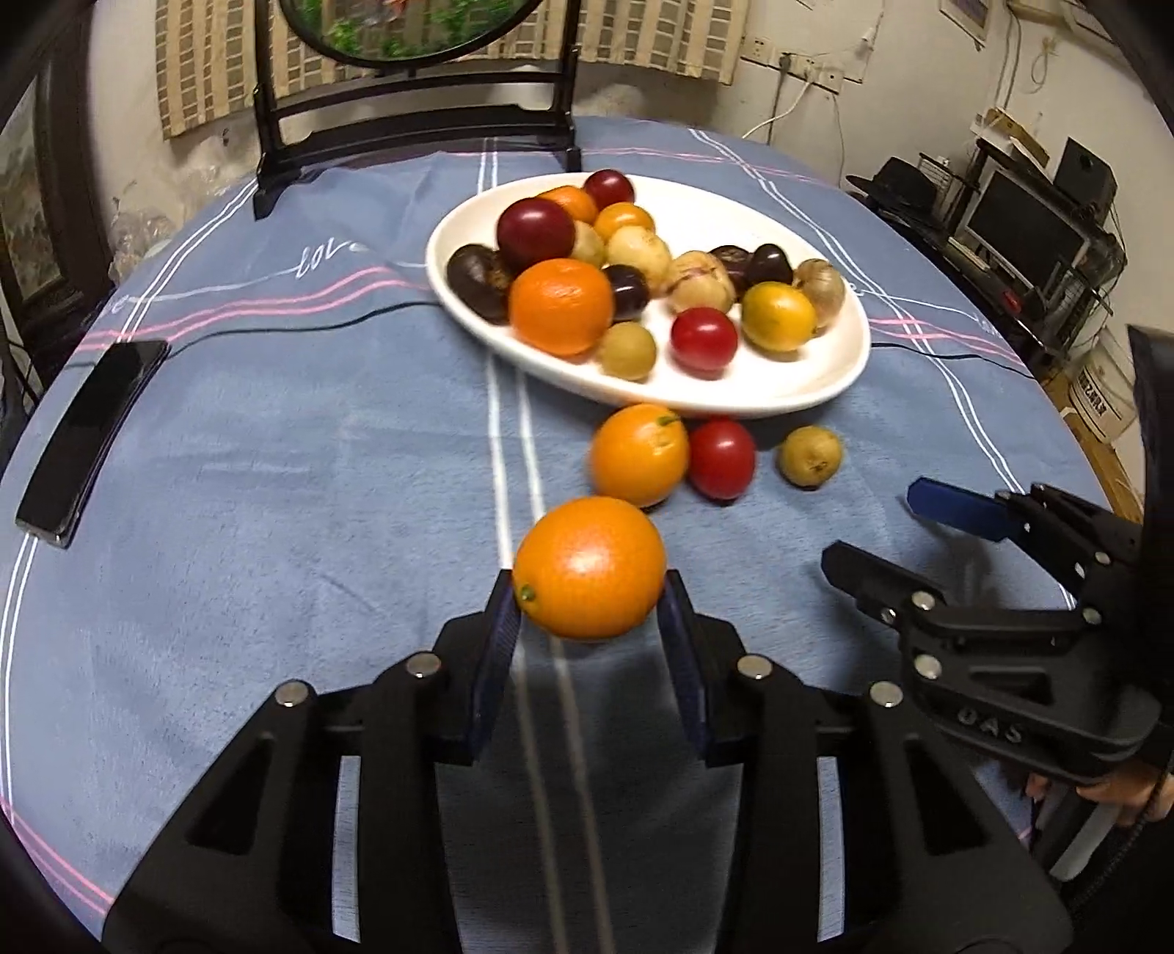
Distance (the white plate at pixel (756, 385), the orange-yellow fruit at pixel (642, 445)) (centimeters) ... 9.7
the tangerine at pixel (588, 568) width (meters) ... 0.037
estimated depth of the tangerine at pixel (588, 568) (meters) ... 0.100
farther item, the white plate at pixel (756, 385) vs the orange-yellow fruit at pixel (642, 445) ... white plate
